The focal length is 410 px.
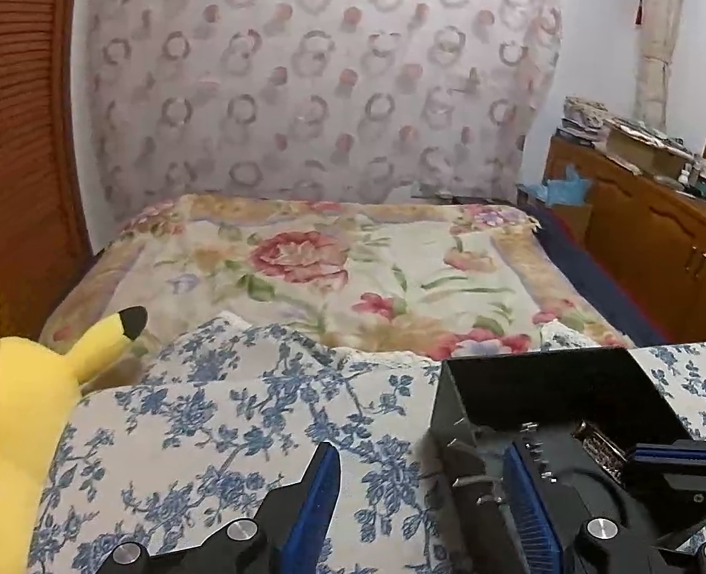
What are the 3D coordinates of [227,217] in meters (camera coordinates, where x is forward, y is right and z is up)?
(1.206, -0.389, 0.219)

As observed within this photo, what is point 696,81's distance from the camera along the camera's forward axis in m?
1.279

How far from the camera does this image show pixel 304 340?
0.641 meters

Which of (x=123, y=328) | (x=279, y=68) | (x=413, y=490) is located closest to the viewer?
(x=413, y=490)

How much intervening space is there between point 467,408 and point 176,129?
1970 millimetres

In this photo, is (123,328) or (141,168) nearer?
(123,328)

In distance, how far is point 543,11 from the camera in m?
1.576

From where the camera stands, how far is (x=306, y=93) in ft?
5.775

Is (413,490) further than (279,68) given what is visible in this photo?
No

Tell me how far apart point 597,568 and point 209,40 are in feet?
6.739

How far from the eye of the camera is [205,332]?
655mm

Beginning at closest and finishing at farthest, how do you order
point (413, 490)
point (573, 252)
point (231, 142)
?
point (413, 490) → point (573, 252) → point (231, 142)

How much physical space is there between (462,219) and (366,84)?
0.944 metres

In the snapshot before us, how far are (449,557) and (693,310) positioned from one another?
150.8cm

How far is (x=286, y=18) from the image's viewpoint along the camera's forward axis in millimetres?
1561

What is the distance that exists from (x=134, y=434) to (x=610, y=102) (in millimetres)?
2563

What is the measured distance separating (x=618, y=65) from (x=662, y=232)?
3.971 feet

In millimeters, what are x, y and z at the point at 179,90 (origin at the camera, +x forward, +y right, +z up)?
(1647, -844, 938)

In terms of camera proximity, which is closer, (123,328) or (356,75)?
(123,328)

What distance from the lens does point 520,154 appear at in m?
1.970

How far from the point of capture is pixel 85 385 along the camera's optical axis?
1.522 ft

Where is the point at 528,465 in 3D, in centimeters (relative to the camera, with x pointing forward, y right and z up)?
(9.4, 4.6, -4.7)

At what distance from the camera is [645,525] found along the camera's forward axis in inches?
5.56
